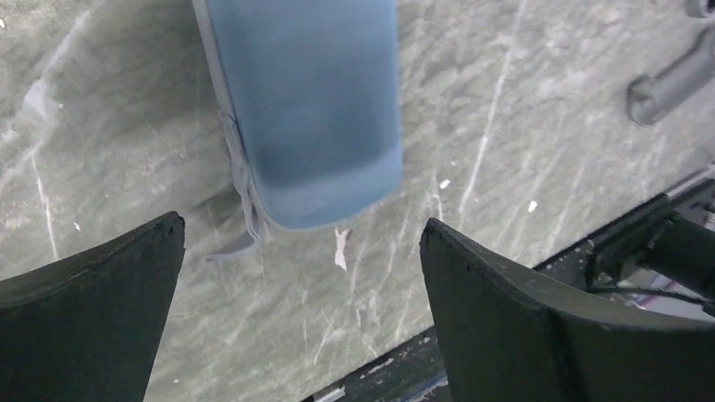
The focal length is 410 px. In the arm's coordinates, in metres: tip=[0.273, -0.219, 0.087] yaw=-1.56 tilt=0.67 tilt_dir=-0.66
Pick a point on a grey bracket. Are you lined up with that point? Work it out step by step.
Grey bracket: pixel (659, 93)
Spot straight below the gripper: (276, 195)
Gap right in the image ≈ 0.348 m
Gap up in the image ≈ 0.013 m
Image right, in the arm's axes = (cos(yaw), sin(yaw)) = (cos(-1.56), sin(-1.56)) = (0.011, -1.000)
Image up, in the arm's axes = (-sin(yaw), cos(yaw)) = (1.000, 0.011)
Move = gap right × image right + gap up × image up = 0.348 × (0.011, -1.000) + 0.013 × (1.000, 0.011) = (0.017, -0.348) m
Goal = tip + move = (0.273, -0.219) + (0.017, -0.348) = (0.290, -0.567) m
Length of the move = √(0.017² + (-0.348)²) = 0.348 m
Lined up (within 0.02 m)? 0.348 ≥ 0.02, so no
